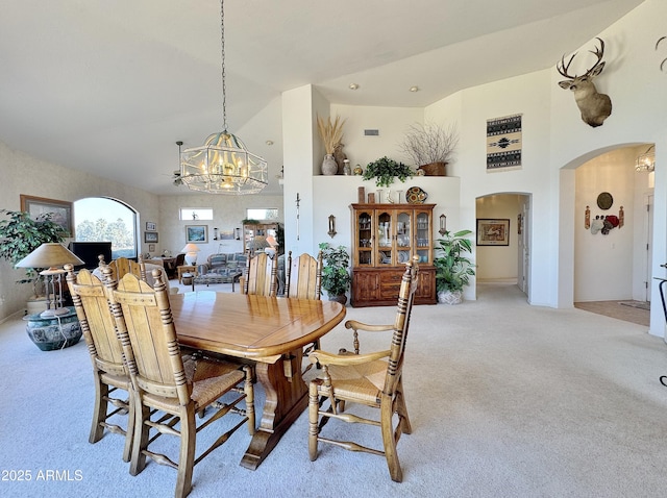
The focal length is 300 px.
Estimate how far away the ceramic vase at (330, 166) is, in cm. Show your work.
Endpoints: (329, 153), (329, 176)
True size ≈ 39.6 cm
Apparent size = 176 - 153 = 23 px
Depth = focal length · true size / apparent size = 300 · 39.6 / 23 = 516.5 cm
